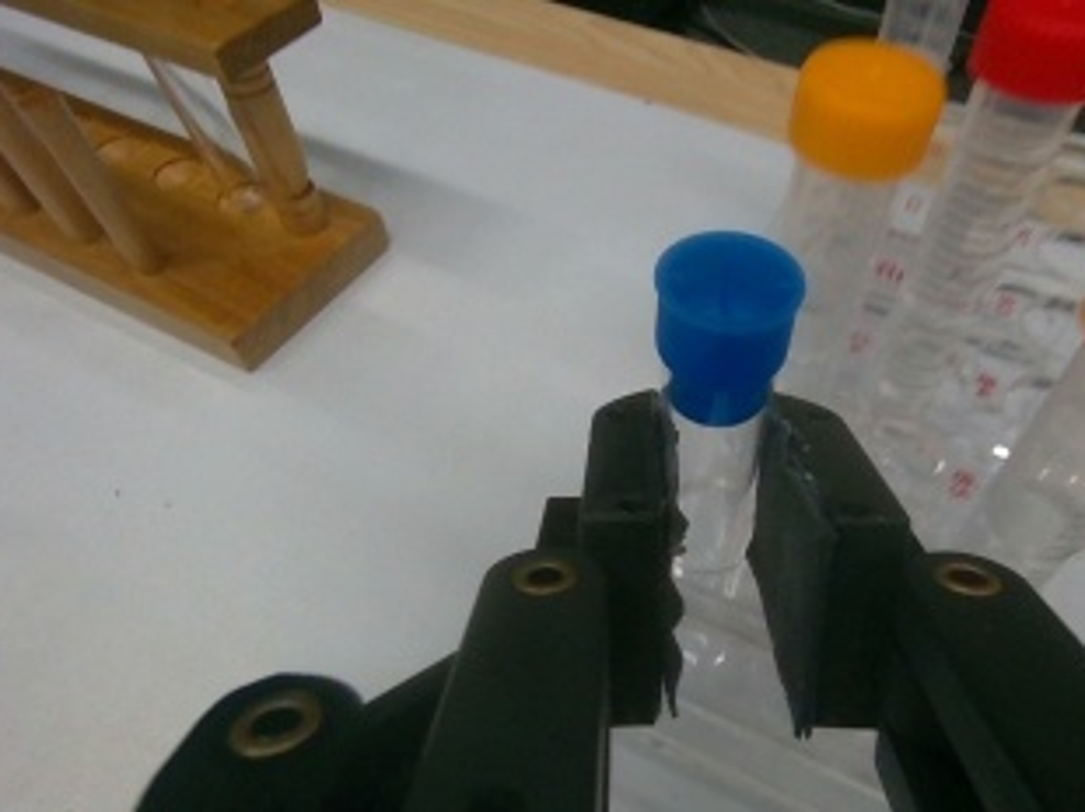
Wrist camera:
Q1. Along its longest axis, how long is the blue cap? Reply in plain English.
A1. The longest side of the blue cap is approximately 1.9 cm.

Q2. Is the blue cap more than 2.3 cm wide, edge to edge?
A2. No.

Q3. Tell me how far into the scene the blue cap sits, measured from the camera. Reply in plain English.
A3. The camera depth at the blue cap is 6.9 cm.

